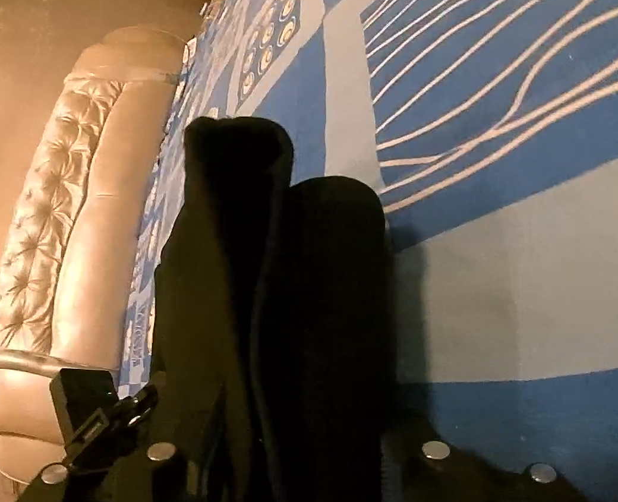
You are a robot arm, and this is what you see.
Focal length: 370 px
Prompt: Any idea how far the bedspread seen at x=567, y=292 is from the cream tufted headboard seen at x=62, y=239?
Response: 1268 mm

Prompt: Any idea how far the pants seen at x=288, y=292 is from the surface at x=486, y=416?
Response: 60 mm

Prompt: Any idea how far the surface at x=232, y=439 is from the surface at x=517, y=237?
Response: 88 mm

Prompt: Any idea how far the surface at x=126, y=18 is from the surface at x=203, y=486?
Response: 2291 mm

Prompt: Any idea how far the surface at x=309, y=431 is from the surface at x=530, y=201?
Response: 79 mm

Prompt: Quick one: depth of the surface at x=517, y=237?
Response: 80 mm

